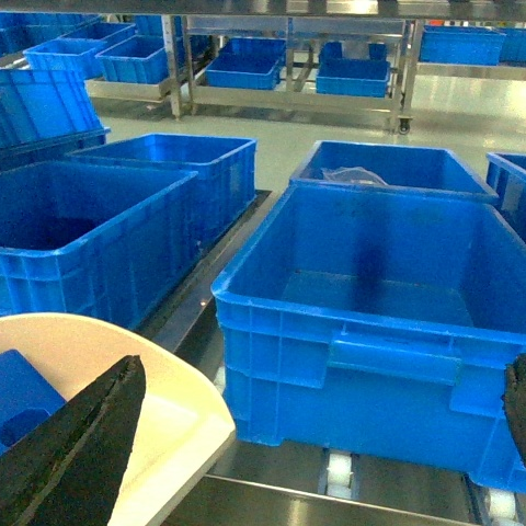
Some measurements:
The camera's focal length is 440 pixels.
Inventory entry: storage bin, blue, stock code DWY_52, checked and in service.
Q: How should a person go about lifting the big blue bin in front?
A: Grip it firmly on two opposite sides and keep it level as you lift.
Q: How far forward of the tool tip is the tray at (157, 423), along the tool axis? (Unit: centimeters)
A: 11.7 centimetres
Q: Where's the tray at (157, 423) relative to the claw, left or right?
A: Left
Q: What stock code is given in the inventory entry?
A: DWY_52
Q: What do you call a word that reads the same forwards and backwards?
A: A palindrome
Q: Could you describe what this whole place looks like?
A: It looks like a storage or sorting area full of blue bins, some standing on the ground and others up on metal racks. A rounded cream-coloured object with something blue on it is in the lower left. Dark, textured gripper fingers show at the left and right edges.
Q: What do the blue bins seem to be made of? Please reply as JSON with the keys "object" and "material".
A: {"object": "blue bins", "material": "plastic"}
